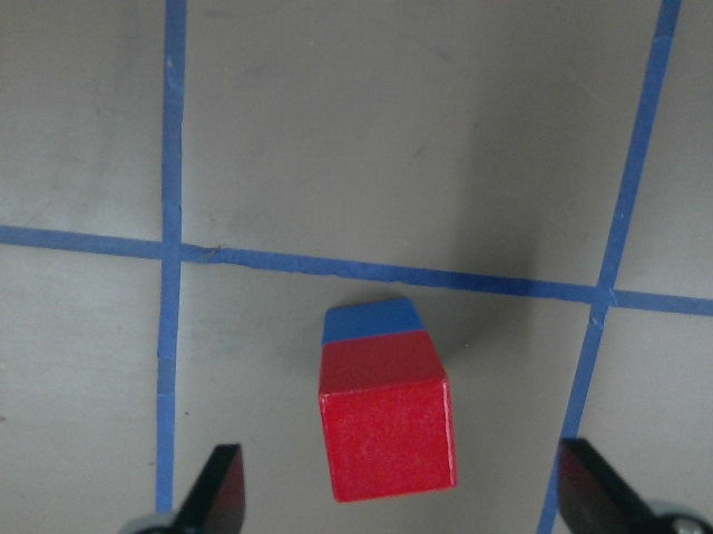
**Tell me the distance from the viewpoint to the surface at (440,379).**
19.2 cm

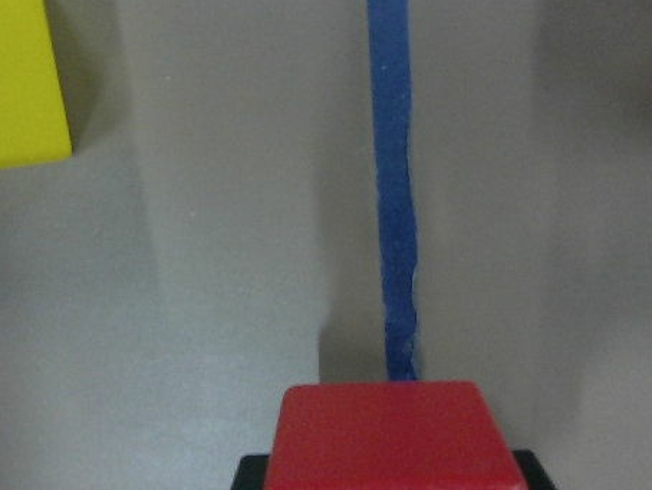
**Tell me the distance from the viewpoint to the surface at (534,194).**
17.2 cm

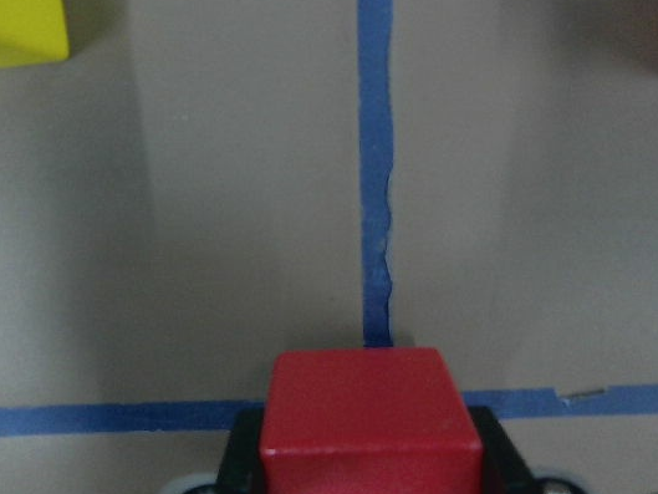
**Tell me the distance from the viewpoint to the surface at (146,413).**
19.6 cm

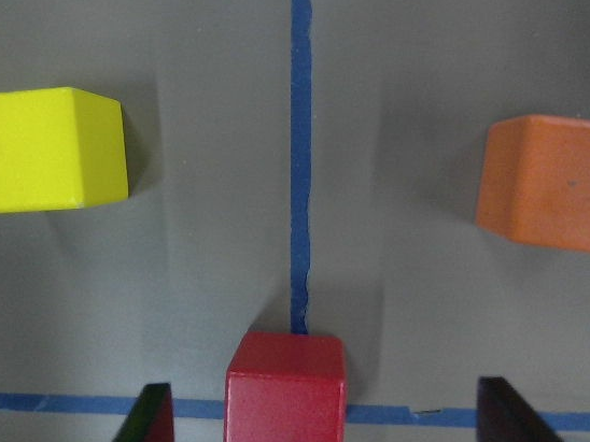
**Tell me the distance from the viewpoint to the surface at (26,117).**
19.5 cm

